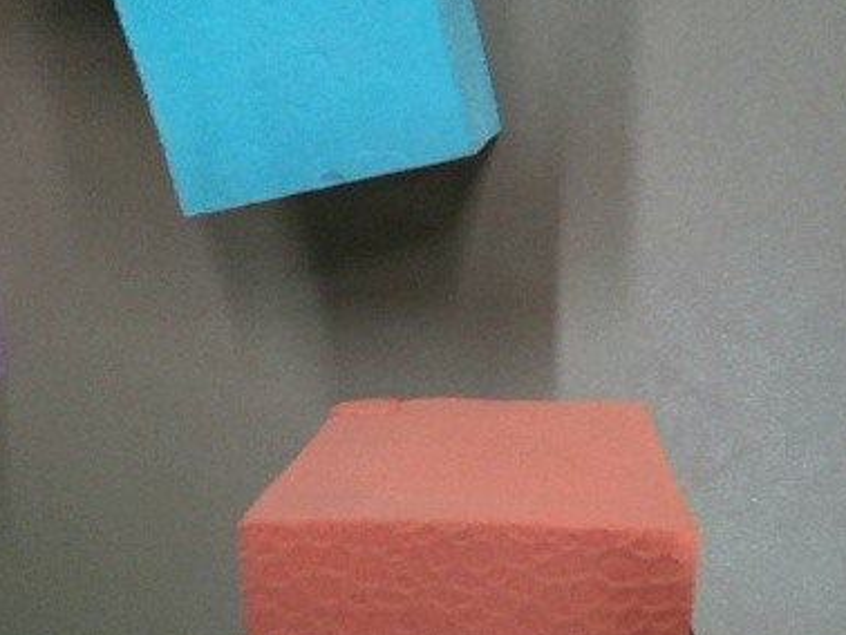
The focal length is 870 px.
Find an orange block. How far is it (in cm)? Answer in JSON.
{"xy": [471, 569], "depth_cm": 11.1}
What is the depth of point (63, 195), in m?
0.230
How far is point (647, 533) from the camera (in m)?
0.110
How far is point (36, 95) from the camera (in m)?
0.223
